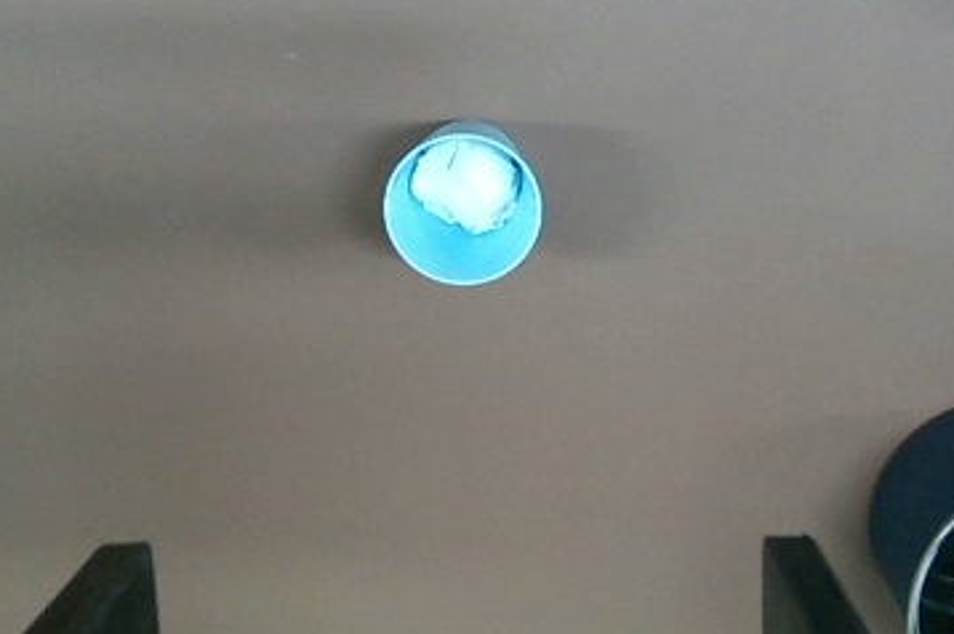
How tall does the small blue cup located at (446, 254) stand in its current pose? 6 cm
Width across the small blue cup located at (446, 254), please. 8 cm
